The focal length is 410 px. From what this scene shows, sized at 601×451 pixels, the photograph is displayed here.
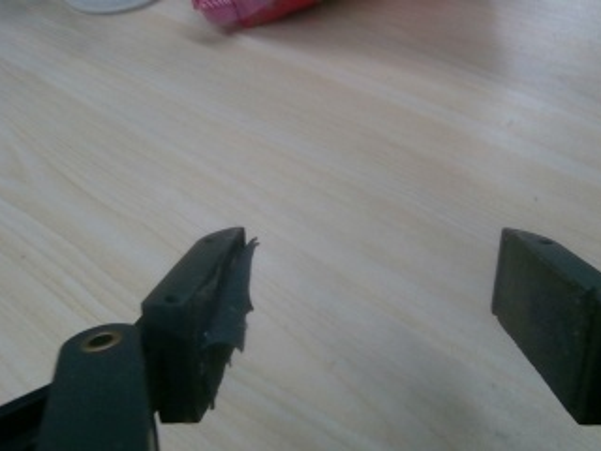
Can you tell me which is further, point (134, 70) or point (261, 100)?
point (134, 70)

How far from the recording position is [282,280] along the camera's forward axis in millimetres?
152

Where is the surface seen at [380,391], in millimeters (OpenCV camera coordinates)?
(25, 52, 127)

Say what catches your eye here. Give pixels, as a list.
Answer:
- bag [258, 10]

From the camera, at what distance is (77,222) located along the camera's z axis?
0.178 meters

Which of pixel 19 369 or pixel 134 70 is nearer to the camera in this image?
pixel 19 369

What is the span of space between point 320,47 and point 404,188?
0.110 m

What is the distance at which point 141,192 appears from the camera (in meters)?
0.184

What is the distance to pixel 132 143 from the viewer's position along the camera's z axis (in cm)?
20.2

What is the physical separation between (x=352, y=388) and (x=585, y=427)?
6.8 cm

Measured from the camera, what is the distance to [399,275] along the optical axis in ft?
0.485

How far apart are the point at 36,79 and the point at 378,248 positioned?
0.708 feet

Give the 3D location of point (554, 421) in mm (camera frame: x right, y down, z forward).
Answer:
(76, 59, 115)

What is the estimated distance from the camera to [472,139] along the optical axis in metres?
0.180

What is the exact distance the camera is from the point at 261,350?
13.9 cm

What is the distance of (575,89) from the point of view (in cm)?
19.2

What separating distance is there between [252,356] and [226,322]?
0.210 feet

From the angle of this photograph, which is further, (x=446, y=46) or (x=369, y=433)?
(x=446, y=46)
